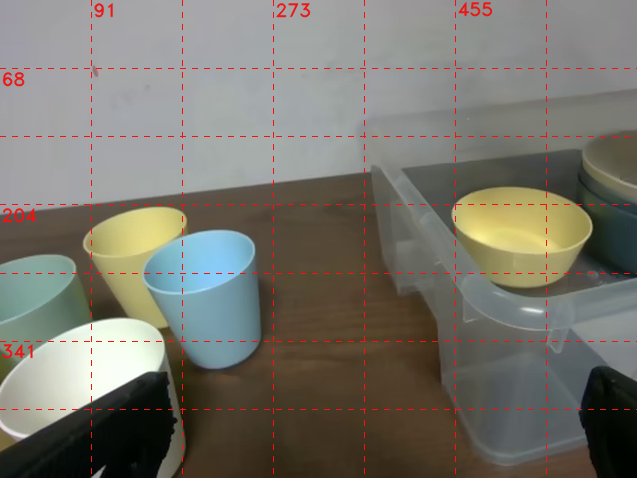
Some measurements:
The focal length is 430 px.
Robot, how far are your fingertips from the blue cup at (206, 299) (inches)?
8 inches.
